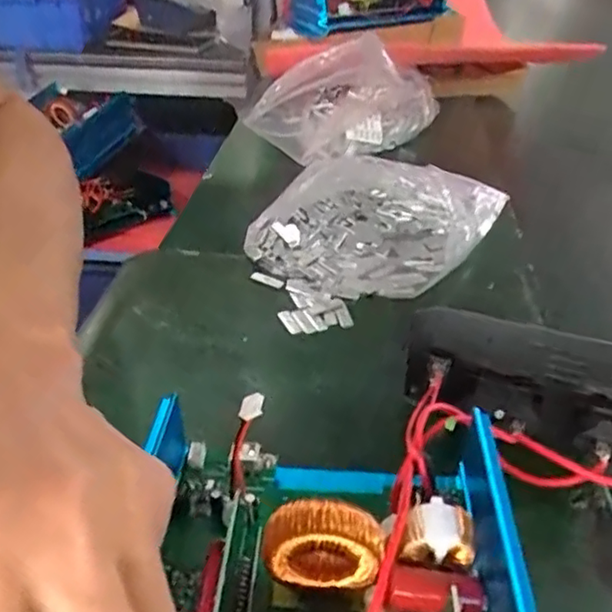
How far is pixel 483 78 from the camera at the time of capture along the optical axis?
0.751 meters

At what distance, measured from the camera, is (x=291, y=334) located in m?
0.393

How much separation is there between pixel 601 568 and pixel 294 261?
273mm

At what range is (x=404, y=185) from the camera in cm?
53.3

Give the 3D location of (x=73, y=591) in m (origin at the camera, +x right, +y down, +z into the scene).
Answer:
(-0.054, 0.066, 0.142)

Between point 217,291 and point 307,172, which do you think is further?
point 307,172

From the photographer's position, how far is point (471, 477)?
0.916 ft

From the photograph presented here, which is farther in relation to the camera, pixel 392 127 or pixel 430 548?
pixel 392 127

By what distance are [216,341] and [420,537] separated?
0.669 ft

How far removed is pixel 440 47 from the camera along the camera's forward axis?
23.25 inches

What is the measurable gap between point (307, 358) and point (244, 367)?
0.129 ft

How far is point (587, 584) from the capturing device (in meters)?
0.254

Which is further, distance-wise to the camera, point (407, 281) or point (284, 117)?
point (284, 117)

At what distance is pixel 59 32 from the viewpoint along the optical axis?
902mm

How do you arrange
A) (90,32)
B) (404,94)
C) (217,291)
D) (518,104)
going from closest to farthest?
(217,291) → (404,94) → (518,104) → (90,32)

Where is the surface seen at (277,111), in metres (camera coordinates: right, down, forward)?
(-0.027, -0.184, 0.582)

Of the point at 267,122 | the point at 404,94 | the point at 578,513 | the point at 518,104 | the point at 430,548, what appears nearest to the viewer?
the point at 430,548

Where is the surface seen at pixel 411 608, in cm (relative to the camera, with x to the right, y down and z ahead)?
(3.7, 10.5, 21.4)

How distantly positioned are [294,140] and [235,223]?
0.273 metres

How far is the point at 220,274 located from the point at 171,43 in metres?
0.651

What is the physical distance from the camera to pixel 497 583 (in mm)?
233

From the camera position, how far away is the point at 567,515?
11.08 inches

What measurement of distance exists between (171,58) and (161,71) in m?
0.024
